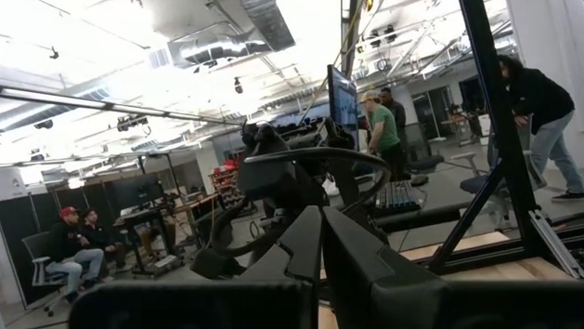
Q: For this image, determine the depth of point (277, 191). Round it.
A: Around 30 cm.
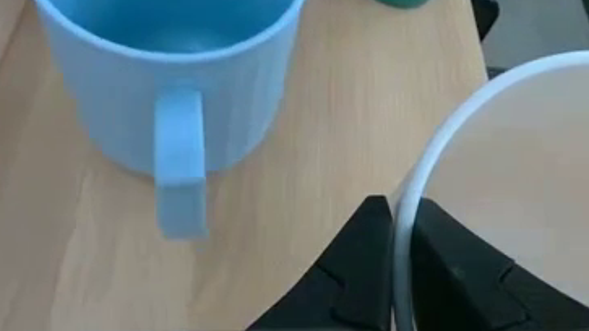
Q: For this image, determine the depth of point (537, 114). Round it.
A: Around 12 cm.
